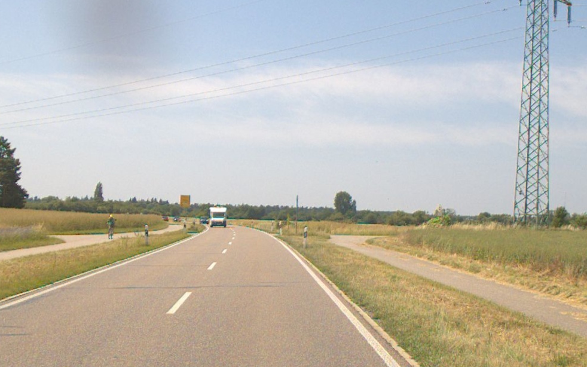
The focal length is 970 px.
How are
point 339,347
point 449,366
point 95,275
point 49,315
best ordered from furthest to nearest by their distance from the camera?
point 95,275
point 49,315
point 339,347
point 449,366

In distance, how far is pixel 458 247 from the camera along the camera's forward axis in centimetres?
4357

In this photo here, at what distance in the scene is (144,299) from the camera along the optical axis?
17290 millimetres

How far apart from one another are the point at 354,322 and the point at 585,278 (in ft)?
48.9

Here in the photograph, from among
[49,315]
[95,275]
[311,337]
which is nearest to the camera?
[311,337]

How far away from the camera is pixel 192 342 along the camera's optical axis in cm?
1151

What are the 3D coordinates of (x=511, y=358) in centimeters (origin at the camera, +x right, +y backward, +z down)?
(223, -980, 170)

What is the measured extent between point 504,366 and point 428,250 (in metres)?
35.9

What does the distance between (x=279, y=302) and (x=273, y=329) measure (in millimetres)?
3871

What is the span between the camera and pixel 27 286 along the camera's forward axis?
19.2 metres

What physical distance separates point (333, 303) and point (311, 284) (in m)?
4.41

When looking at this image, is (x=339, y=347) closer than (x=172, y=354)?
No

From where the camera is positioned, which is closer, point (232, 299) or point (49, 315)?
point (49, 315)

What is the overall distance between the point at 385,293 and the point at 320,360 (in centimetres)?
783

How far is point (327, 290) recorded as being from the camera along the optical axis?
1952 centimetres

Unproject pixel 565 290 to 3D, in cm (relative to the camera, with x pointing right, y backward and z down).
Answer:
(646, -2291, 242)

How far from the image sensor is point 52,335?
12.1m

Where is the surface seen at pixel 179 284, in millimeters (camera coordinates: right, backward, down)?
(-2453, -20642, 2072)

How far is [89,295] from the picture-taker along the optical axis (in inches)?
712

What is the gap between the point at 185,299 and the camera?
17274 mm

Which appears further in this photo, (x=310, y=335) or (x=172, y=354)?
(x=310, y=335)

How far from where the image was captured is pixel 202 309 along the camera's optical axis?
15.5 m

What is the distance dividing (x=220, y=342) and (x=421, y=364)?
8.45 ft
